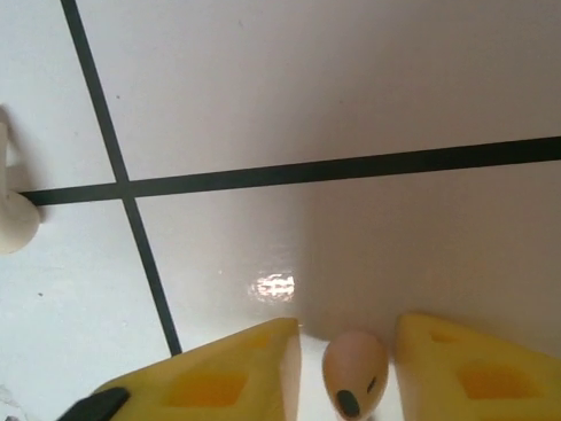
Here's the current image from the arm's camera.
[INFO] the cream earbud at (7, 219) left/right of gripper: Left
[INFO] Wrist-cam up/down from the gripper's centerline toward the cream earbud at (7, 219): Up
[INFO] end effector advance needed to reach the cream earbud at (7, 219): 2.0 cm
